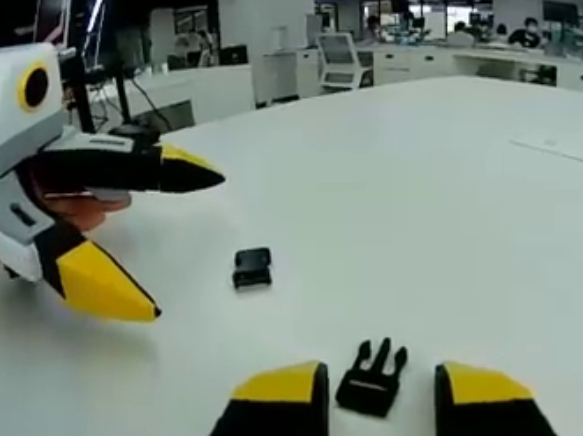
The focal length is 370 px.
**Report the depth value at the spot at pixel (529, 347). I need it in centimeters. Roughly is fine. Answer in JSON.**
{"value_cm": 12}

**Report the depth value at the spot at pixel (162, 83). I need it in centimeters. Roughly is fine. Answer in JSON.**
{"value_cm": 194}

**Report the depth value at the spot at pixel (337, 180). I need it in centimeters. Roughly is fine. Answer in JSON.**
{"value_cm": 30}

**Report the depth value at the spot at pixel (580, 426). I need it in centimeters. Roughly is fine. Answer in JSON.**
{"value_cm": 8}

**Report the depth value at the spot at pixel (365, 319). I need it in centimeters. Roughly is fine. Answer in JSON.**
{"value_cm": 16}

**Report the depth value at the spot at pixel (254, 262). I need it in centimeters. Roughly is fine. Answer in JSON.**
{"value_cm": 20}

